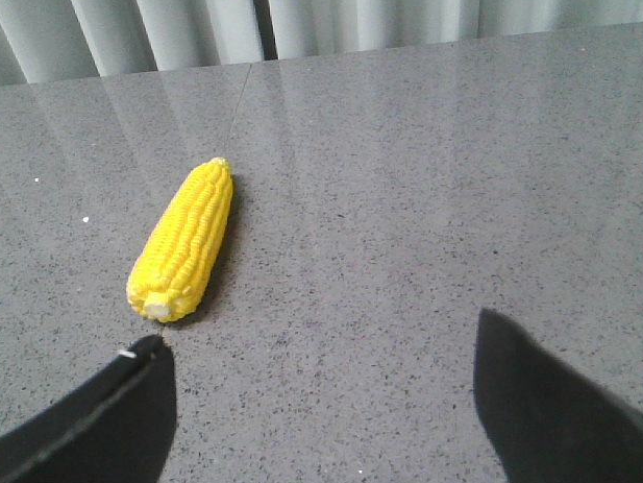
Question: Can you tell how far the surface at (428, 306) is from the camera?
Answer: Approximately 0.344 m.

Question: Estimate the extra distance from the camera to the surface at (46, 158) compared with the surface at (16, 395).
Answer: Approximately 0.232 m.

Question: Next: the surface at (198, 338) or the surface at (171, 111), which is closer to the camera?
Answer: The surface at (198, 338).

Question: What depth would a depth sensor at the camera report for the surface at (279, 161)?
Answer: Approximately 0.504 m.

